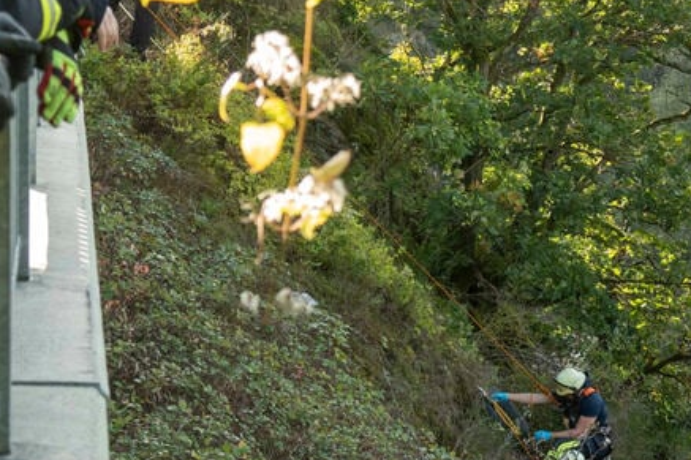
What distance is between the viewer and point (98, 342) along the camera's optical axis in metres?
4.77

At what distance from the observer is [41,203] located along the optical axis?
20.2 feet

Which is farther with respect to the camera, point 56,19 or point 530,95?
point 530,95

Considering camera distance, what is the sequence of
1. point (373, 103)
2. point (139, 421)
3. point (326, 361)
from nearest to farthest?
point (139, 421) < point (326, 361) < point (373, 103)

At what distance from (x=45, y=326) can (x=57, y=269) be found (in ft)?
2.00

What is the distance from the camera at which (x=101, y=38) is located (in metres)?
4.24

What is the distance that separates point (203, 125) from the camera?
12.4m

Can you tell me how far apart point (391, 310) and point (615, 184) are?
29.2 feet

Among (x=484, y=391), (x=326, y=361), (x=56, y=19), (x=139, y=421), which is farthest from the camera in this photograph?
(x=484, y=391)

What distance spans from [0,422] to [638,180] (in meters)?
20.0

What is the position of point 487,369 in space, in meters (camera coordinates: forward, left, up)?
(16.86, -1.48, -1.45)

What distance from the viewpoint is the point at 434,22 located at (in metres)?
24.4

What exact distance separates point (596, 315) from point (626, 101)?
325 cm

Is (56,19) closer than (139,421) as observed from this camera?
Yes

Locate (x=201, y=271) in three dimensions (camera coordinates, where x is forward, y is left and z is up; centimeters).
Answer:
(992, 89, -26)

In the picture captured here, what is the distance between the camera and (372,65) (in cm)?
1991

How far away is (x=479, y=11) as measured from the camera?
2367cm

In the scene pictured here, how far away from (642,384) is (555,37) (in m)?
5.21

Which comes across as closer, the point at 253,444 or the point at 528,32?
the point at 253,444

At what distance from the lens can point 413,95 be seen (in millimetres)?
19497

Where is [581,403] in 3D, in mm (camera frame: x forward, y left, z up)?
(15219, -2208, -1630)

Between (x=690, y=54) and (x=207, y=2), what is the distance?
987 centimetres

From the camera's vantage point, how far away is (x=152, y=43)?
42.9 ft
